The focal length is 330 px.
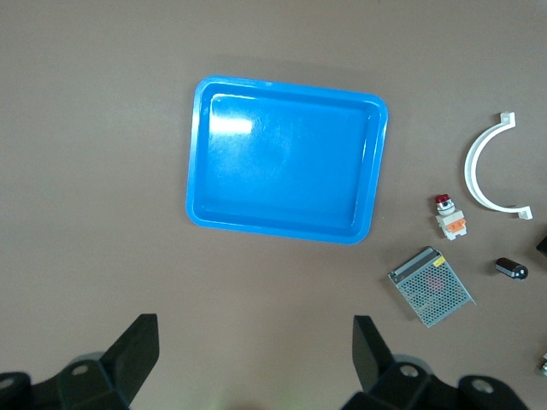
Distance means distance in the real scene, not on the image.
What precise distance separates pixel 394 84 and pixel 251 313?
506 millimetres

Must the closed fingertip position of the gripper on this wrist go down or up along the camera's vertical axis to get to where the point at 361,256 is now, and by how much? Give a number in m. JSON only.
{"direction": "down", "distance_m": 0.030}

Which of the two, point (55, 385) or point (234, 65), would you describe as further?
point (234, 65)

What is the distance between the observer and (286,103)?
587 mm

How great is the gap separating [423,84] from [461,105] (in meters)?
0.078

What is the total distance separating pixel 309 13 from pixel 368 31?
106mm

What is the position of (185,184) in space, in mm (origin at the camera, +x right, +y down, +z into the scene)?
(-169, -46, 615)

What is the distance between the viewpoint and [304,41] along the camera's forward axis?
0.572m

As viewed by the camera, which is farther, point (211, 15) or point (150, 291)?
point (150, 291)

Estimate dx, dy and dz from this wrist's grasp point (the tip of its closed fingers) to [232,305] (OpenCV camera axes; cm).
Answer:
(-7.5, 12.9, 49.0)

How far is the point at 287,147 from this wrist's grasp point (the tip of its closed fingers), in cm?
47.0

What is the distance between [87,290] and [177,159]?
1.056ft

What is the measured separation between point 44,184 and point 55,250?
129mm

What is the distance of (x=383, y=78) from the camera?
0.580 meters

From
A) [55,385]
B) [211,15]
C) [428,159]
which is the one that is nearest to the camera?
[55,385]

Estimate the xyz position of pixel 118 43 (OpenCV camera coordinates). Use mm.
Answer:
(-276, -289, 575)

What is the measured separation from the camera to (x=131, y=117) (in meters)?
0.596

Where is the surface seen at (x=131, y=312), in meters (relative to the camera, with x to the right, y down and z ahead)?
(-0.290, 0.207, 0.659)

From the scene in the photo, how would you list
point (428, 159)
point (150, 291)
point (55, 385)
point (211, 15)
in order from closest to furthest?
point (55, 385) < point (211, 15) < point (428, 159) < point (150, 291)

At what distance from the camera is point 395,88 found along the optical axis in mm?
583

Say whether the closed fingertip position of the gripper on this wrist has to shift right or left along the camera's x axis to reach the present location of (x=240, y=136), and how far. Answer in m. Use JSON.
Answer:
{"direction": "left", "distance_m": 0.054}

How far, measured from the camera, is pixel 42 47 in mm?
577

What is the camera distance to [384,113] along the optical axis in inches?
22.05

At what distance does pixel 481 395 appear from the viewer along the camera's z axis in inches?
3.60

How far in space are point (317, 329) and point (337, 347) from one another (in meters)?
0.057

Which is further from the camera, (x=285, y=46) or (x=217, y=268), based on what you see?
(x=217, y=268)

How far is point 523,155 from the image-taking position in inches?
23.61
